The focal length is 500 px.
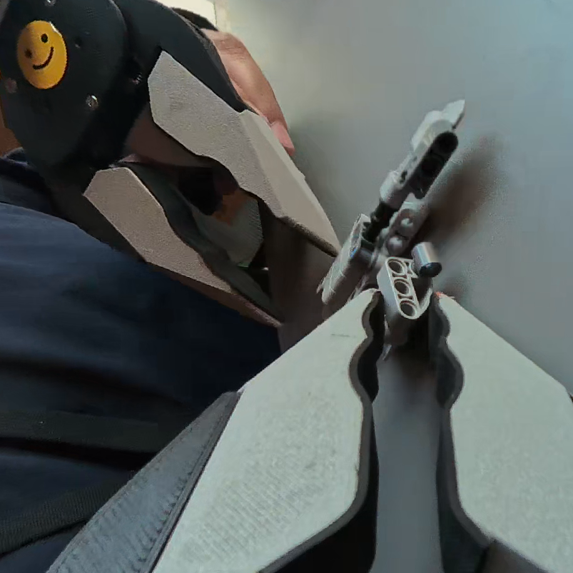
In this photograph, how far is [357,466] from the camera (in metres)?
0.076

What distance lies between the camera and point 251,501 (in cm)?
7.4

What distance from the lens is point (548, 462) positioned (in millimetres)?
70

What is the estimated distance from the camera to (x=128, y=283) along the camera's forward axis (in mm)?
315

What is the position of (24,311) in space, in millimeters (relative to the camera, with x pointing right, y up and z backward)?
(-125, -16, -293)

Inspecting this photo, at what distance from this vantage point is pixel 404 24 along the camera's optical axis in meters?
0.212

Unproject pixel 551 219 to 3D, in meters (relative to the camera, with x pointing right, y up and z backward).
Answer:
(0.068, 0.017, -0.120)

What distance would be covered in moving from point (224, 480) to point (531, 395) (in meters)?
0.056

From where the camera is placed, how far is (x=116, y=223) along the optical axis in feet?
0.799

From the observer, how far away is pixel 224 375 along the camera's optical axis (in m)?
0.301

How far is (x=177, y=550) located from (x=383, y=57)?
0.211m

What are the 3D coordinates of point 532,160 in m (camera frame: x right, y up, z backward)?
(0.067, 0.035, -0.131)

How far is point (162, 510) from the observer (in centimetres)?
7.6

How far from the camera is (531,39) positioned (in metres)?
0.142
